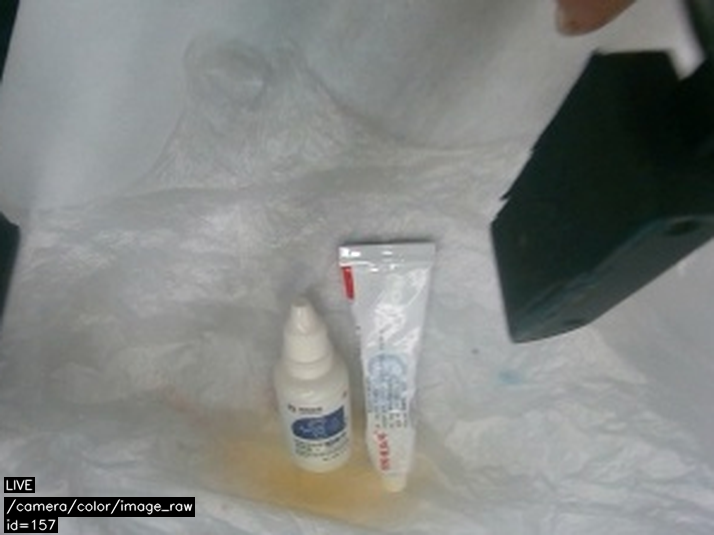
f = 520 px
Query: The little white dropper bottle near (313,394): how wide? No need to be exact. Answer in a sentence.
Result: My estimate is 0.03 meters.
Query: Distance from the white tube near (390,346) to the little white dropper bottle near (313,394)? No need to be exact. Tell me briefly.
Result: Close to 0.04 meters.
